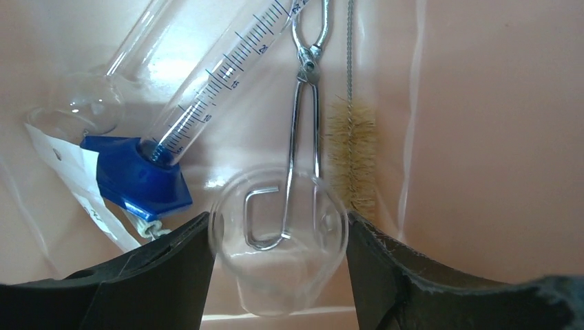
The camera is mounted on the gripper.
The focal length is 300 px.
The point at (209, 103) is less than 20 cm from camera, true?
yes
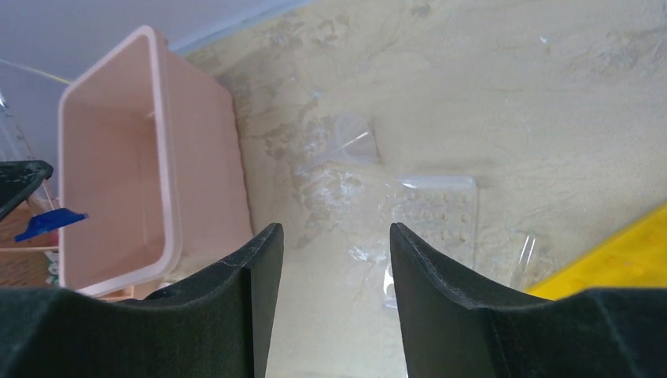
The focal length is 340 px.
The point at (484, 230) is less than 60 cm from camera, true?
yes
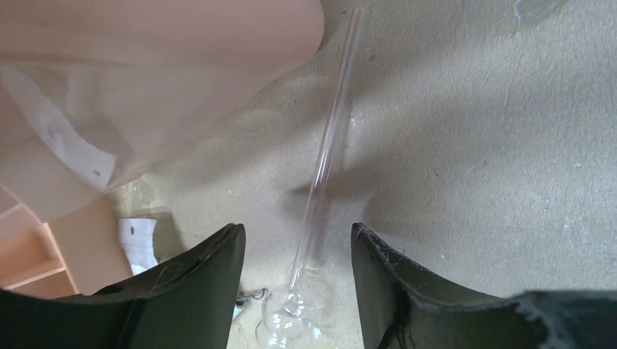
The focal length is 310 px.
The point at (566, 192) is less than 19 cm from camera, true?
yes
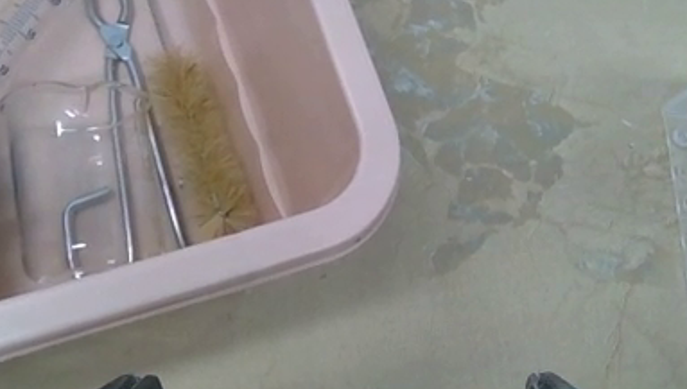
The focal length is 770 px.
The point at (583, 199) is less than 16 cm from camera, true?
no
